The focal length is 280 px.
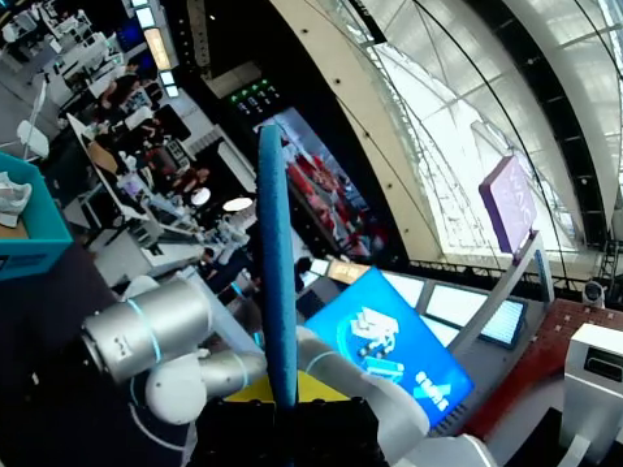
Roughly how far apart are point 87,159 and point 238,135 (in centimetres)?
483.4

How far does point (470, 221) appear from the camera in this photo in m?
4.69

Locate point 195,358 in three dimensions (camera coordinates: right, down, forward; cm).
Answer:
(-15.4, 16.4, 31.7)

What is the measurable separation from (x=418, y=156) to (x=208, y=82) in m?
4.97

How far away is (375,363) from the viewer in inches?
56.72

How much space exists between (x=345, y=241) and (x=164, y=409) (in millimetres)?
6126

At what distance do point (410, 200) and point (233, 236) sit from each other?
13.298ft

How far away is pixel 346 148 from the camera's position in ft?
19.59

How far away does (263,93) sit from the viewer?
227.27 inches

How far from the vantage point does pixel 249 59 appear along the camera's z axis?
5611 mm

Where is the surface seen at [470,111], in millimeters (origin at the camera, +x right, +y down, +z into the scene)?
(2618, -2082, 3681)

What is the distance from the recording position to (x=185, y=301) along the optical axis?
34.3cm

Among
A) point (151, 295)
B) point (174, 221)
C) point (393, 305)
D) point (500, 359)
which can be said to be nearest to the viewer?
point (151, 295)

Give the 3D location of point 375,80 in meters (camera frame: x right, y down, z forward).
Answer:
(1.298, -3.085, 4.793)

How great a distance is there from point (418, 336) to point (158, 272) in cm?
238.9

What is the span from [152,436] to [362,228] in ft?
20.05

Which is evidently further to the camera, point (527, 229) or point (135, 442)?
point (527, 229)

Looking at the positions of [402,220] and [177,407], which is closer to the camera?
[177,407]

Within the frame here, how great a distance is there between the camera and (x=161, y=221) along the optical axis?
3.33 meters

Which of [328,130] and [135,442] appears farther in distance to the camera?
[328,130]

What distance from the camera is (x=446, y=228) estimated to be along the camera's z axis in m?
5.33

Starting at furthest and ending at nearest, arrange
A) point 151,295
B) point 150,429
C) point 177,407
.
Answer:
point 150,429 → point 151,295 → point 177,407

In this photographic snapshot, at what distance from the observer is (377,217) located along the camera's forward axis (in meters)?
6.37
